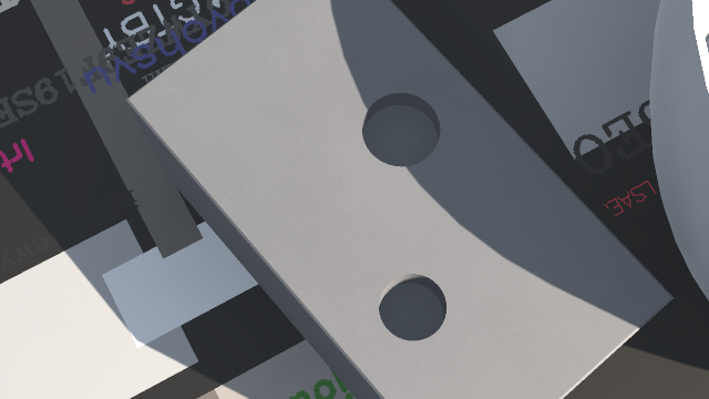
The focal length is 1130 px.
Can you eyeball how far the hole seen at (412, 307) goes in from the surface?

0.9 cm.

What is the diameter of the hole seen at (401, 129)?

1.7 cm.

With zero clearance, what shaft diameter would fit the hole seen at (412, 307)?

1.4 cm.

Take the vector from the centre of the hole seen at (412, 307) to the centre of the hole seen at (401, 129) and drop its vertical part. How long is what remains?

3.9 cm.

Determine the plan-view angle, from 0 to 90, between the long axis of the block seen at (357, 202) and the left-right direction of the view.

49 deg.

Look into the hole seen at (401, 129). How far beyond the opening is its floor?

0.7 cm.

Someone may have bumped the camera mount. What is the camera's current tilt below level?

74 deg.

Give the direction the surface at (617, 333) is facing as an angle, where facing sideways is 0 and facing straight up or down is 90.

90 deg.

